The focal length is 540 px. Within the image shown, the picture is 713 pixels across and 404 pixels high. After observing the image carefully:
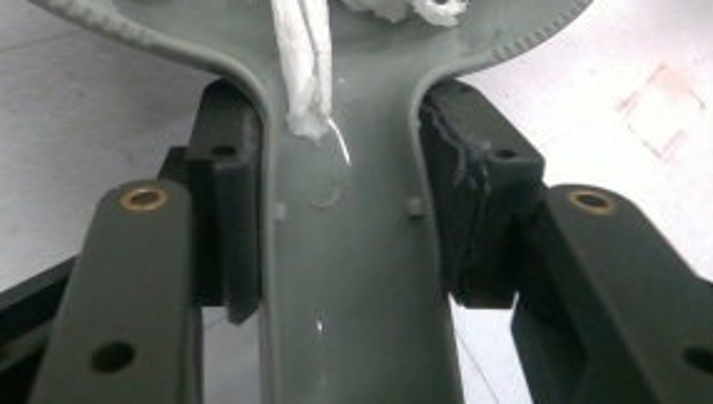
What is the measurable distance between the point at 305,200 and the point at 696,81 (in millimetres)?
214

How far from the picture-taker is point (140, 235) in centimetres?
6.4

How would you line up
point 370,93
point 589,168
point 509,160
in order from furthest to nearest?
1. point 589,168
2. point 370,93
3. point 509,160

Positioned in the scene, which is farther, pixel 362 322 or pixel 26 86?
pixel 26 86

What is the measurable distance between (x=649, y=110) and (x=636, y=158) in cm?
2.5

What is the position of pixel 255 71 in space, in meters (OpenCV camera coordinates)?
(-0.019, -0.024, 0.098)

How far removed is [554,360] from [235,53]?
0.241 feet

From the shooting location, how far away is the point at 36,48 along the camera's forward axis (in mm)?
137

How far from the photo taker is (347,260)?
0.278 feet

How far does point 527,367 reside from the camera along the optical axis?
0.08 metres

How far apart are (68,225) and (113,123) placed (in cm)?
3.0

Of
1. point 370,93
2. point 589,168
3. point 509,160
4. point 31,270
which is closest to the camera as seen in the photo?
point 509,160

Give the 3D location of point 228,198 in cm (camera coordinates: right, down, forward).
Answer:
(-1.8, -0.1, 7.4)

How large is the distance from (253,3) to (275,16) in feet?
0.04

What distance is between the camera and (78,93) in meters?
0.14

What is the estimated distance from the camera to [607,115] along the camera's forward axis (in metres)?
0.21

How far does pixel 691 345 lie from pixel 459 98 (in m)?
0.05

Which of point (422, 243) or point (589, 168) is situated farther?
point (589, 168)

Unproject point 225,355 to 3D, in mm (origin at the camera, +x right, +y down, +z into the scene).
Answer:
(-31, 37, 129)

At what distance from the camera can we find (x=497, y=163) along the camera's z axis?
7.6 centimetres

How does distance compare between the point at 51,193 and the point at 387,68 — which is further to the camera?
the point at 51,193

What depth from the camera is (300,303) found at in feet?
0.27

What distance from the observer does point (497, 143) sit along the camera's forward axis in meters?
0.08
